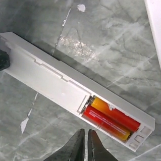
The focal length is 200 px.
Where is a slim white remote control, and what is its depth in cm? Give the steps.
Pixel: (49, 80)
Edge pixels: (61, 106), (81, 73)
Apparent size = √((81 - 61)² + (106 - 73)²) = 39 px
Actual size ≈ 3.3 cm
Distance = focal length × actual size / apparent size = 200 × 3.3 / 39 = 16.9 cm
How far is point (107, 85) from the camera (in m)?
0.179
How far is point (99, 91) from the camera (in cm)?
16.5
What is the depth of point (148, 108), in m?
0.178
